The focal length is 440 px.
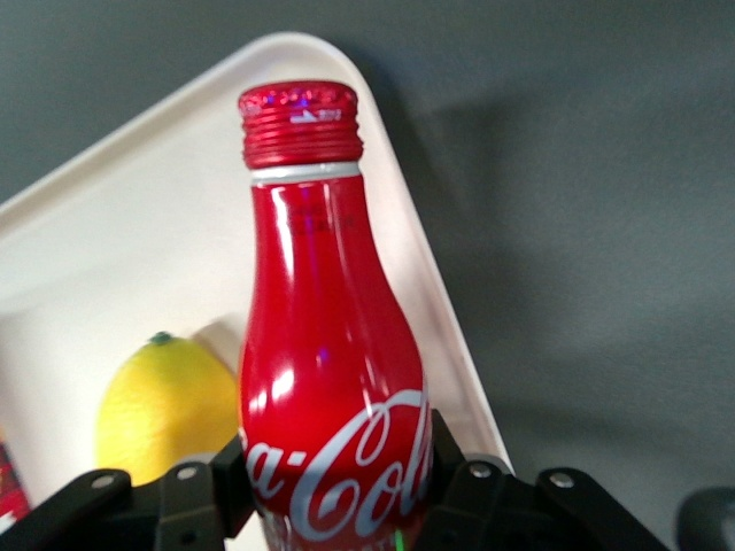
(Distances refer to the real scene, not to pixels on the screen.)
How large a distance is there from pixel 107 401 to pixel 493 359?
143 mm

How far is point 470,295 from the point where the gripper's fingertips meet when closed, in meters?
0.065

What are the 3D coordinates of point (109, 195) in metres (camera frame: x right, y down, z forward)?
(-0.124, -0.038, 0.207)

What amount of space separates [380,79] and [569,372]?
0.405 ft

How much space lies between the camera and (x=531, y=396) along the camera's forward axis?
0.159 meters

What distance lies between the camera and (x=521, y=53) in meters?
0.143

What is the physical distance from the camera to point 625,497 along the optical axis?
15.6 centimetres

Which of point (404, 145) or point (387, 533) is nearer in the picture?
point (387, 533)

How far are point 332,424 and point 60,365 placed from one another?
21.0 centimetres

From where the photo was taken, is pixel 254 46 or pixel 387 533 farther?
pixel 254 46

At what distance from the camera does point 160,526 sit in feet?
0.263

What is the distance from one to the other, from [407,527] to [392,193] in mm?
106

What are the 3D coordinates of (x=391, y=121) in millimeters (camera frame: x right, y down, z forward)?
(7, -57, 161)

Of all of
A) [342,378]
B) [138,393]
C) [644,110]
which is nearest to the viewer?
[342,378]

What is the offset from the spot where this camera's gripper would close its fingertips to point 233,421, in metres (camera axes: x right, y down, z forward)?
(-0.044, 0.003, 0.015)

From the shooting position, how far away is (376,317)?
106 mm

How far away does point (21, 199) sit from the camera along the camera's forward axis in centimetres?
21.5

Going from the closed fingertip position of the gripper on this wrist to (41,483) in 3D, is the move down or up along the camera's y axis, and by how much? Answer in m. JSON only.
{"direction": "down", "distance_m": 0.070}

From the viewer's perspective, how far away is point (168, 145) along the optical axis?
0.193 metres

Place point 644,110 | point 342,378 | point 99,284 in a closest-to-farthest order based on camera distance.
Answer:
point 342,378 → point 644,110 → point 99,284

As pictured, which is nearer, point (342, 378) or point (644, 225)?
point (342, 378)

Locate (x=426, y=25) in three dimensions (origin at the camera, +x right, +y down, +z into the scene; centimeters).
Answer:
(1.8, -8.6, 15.1)

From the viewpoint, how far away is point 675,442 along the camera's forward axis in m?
0.146

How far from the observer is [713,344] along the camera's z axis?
13.8cm

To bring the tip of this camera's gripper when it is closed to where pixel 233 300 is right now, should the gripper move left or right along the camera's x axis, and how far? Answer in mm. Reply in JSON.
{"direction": "left", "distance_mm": 51}

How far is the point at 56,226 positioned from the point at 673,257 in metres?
0.268
